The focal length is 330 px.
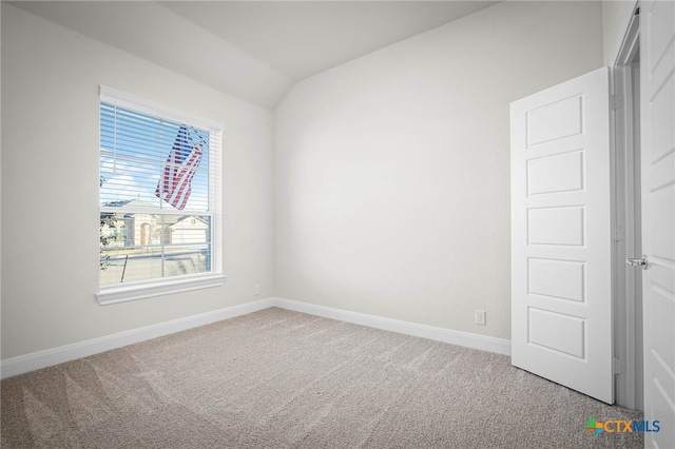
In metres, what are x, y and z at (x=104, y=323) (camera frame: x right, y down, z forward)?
(-2.13, 0.90, 2.99)

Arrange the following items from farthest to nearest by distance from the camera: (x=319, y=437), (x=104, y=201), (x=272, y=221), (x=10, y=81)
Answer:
(x=272, y=221) > (x=104, y=201) > (x=10, y=81) > (x=319, y=437)

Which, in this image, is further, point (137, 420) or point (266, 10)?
point (266, 10)

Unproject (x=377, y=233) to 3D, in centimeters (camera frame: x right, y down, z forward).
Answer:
(44, 10, 366)

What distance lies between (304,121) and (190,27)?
1.62m

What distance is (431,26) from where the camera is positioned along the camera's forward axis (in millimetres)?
3252

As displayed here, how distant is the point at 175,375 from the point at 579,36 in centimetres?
404

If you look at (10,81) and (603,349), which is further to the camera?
(10,81)

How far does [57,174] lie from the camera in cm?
273

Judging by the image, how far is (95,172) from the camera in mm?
2953

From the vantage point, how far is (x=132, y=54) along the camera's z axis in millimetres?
3215

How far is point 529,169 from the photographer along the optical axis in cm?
248

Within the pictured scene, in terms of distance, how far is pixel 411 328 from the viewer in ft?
11.0

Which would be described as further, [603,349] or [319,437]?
[603,349]

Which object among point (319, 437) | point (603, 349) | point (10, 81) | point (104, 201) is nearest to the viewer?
point (319, 437)

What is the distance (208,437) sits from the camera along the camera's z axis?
1719 millimetres

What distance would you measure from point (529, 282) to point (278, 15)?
3194 millimetres

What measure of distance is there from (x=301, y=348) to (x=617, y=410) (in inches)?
89.6

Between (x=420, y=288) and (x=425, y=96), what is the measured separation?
1.95m

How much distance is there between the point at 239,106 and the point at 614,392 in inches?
177

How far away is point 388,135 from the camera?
356cm

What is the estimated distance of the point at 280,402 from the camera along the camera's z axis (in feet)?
6.84

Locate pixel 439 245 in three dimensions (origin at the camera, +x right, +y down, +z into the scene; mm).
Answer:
(998, 202, 3205)
